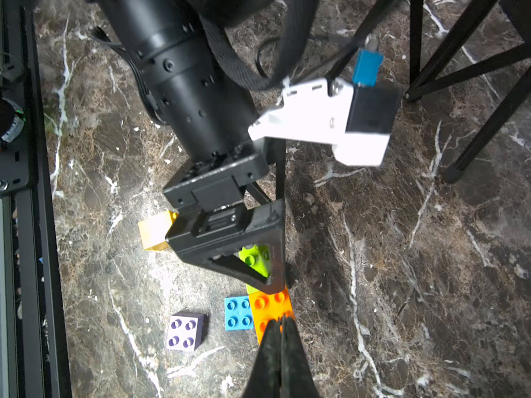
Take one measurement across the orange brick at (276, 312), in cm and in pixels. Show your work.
True span ≈ 3.2 cm
Endpoints: (253, 318), (292, 309)
Span in the image = sqrt((292 - 253)^2 + (318 - 309)^2) = 40 px
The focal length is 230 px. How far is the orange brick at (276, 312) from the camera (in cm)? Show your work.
Depth = focal length * true span / span in the image = 230 * 3.2 / 40 = 18.4 cm
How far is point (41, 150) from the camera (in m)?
0.333
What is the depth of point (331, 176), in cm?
30.5
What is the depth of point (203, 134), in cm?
13.8
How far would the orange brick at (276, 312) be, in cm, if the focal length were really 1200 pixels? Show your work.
Depth = focal length * true span / span in the image = 1200 * 3.2 / 40 = 96.0 cm
